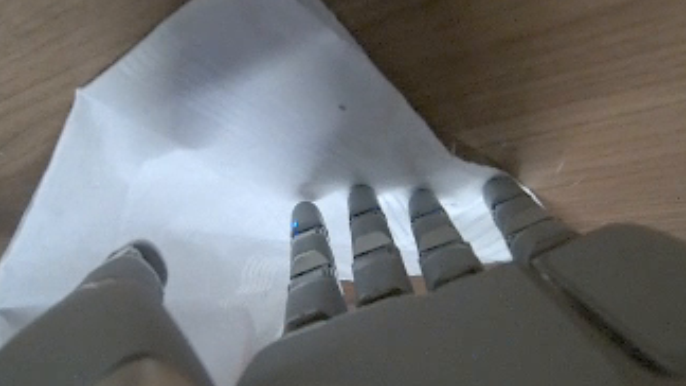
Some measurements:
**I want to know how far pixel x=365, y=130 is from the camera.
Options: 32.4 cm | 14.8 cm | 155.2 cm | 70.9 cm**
14.8 cm

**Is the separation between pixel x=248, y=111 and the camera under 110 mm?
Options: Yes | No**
No

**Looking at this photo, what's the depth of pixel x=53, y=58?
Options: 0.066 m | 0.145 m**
0.145 m

